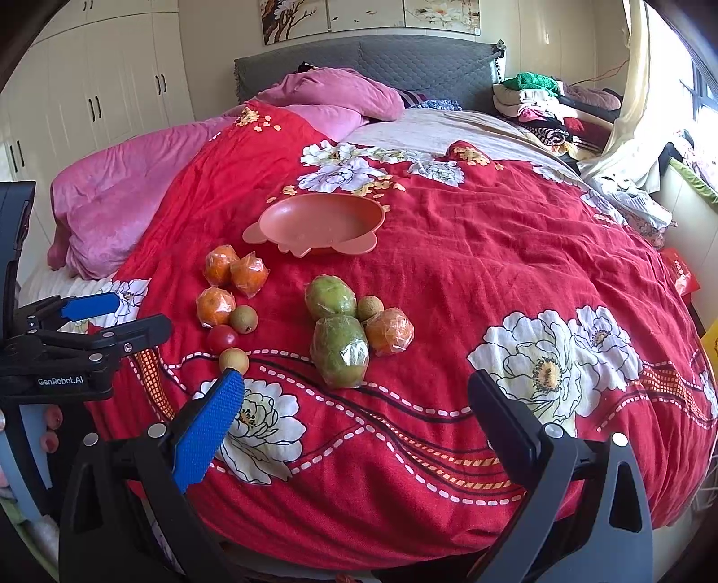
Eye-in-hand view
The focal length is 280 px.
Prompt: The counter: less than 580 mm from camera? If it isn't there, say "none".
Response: none

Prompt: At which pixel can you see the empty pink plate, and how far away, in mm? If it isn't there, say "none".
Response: <320, 221>, 355 mm

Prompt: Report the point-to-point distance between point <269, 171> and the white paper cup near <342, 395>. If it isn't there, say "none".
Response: none

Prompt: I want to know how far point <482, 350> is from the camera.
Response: 191 mm

